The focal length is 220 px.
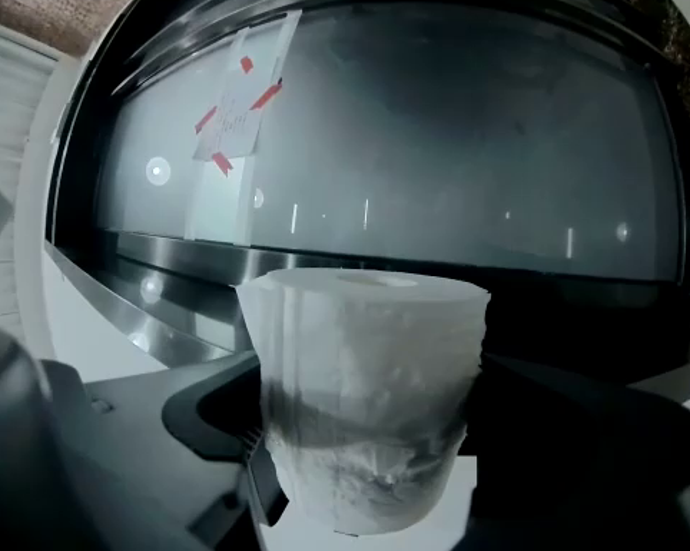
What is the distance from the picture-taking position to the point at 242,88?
0.440m

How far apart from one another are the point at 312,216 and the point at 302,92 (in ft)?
0.985

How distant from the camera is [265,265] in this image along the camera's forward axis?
45.1 centimetres

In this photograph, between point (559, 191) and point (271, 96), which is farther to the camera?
point (271, 96)

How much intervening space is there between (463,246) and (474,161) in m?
0.162

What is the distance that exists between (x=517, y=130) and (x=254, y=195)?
567 millimetres

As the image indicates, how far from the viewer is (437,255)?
0.360 meters

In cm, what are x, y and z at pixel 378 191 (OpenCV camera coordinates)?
(6.0, -15.5, 37.4)

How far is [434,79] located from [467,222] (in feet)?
1.005

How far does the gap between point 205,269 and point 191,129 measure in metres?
0.435

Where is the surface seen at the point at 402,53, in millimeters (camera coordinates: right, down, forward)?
(110, -476, 314)

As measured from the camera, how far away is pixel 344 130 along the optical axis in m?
0.376

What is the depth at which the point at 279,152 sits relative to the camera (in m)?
0.423

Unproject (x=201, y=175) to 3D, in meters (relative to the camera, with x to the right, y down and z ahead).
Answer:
(-0.396, -0.258, 0.501)

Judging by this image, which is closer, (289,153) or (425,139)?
(425,139)

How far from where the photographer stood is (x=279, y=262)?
44.0cm

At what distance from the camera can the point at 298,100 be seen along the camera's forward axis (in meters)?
0.397

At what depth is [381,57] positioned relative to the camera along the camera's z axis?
1.082 feet

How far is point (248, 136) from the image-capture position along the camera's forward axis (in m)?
0.445

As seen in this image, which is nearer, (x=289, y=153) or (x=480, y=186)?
(x=480, y=186)

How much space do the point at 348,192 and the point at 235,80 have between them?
1.668 feet
